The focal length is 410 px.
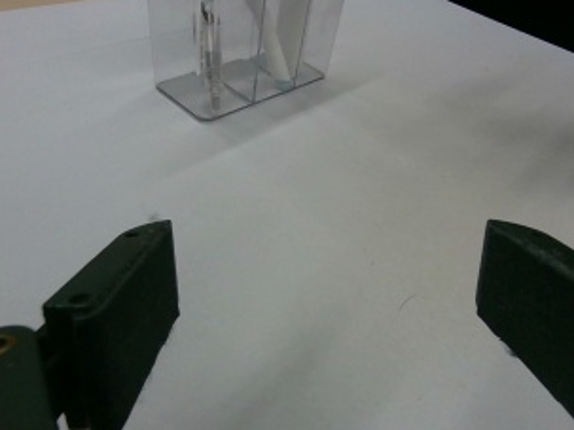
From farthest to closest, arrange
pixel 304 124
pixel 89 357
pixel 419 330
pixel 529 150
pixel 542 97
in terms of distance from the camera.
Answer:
1. pixel 542 97
2. pixel 529 150
3. pixel 304 124
4. pixel 419 330
5. pixel 89 357

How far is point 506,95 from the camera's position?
36.5 cm

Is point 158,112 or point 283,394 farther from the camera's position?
point 158,112

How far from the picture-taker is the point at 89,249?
0.18 meters

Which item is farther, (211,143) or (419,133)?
(419,133)

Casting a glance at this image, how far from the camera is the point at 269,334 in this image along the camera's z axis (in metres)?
0.17

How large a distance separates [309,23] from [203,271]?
19.1cm

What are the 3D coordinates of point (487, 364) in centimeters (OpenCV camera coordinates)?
(8.5, 6.4, 17.2)

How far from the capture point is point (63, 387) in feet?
0.21

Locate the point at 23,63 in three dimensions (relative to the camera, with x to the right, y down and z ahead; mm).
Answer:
(-184, -106, 286)

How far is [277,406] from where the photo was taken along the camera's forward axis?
14.8 cm

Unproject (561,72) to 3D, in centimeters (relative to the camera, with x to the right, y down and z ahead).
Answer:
(29.1, -15.1, 42.5)

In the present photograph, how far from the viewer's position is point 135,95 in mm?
278

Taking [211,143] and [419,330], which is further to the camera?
[211,143]

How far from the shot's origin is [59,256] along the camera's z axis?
17.9cm

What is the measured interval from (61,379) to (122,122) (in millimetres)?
220

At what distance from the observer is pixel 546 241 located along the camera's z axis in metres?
0.08

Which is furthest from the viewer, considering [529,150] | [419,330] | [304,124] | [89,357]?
[529,150]

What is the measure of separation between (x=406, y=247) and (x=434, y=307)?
0.04m

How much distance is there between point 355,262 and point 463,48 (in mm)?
343

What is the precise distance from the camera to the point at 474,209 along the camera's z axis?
0.803 ft

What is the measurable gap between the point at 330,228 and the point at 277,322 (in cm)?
6.4

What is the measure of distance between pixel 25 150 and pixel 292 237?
0.503 feet
